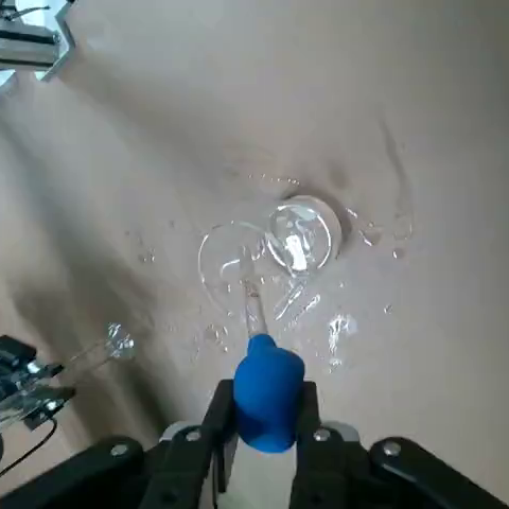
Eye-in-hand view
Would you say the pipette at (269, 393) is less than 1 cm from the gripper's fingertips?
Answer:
No
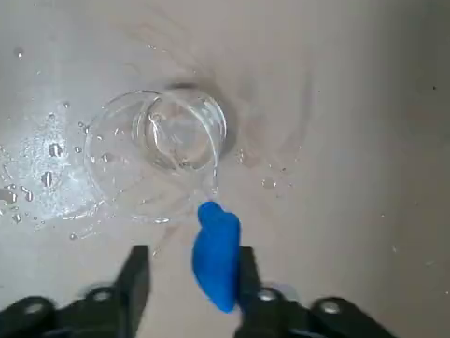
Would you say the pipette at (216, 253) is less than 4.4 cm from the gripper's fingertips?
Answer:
Yes
